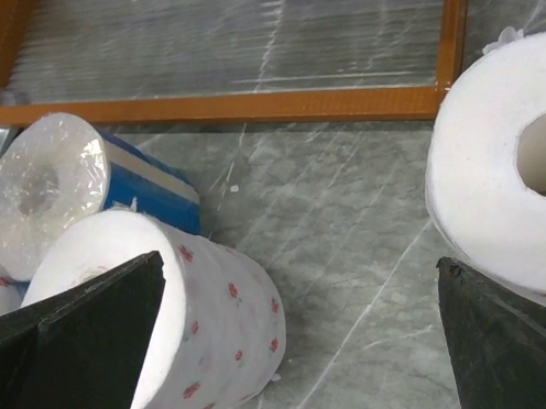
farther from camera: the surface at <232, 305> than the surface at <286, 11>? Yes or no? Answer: no
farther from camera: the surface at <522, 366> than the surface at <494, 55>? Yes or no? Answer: no
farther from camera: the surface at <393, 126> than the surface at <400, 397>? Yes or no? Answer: yes
